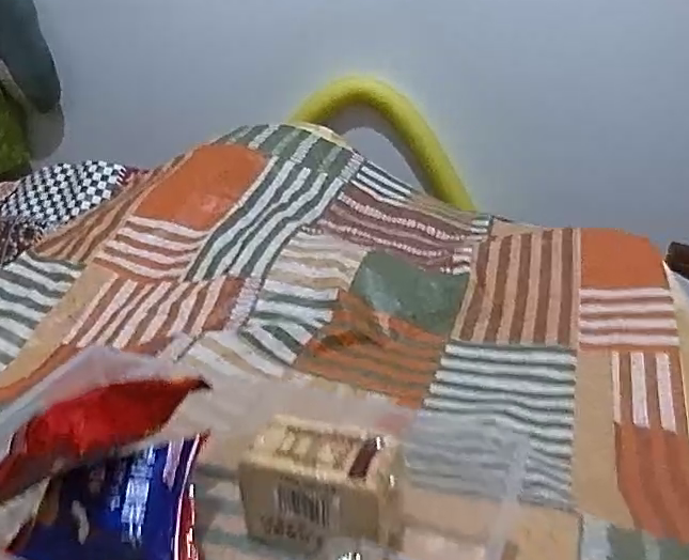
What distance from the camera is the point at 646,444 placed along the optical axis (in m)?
0.458

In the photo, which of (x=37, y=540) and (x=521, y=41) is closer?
(x=37, y=540)

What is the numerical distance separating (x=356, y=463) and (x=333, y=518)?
28mm

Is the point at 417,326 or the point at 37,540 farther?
the point at 417,326

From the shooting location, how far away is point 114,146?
1.791 m

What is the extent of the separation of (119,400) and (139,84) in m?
1.589

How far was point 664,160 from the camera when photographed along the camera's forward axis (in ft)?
4.817

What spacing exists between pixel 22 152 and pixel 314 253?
145.6 cm

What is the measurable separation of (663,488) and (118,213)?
66.8 centimetres

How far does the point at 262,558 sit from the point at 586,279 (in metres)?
0.501

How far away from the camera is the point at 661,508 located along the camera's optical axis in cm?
35.8

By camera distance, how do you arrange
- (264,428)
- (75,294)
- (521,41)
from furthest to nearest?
(521,41) > (75,294) > (264,428)

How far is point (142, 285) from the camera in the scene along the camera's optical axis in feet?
2.284

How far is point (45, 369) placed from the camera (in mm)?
591

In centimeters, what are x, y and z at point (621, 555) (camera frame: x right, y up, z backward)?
(14.3, -13.2, -29.4)

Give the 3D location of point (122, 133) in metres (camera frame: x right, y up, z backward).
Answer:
(-0.610, 0.436, -1.768)

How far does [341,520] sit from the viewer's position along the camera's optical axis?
287mm

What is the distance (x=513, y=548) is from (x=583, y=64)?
1377 millimetres

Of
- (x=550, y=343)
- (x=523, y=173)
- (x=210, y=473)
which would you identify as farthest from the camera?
(x=523, y=173)

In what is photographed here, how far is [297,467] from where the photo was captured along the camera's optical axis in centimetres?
29.2

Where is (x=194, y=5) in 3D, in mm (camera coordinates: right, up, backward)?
(-363, 717, -1563)

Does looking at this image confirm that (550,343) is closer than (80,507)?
No

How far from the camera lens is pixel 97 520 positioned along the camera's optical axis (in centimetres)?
27.1
